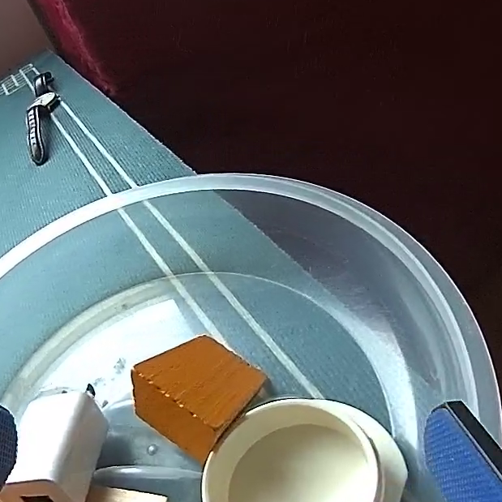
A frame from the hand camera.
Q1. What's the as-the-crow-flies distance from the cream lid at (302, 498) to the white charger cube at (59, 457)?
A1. 0.075m

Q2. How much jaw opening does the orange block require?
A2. 0.032m

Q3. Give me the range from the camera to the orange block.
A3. 0.146m

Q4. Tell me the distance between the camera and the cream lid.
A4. 0.133m

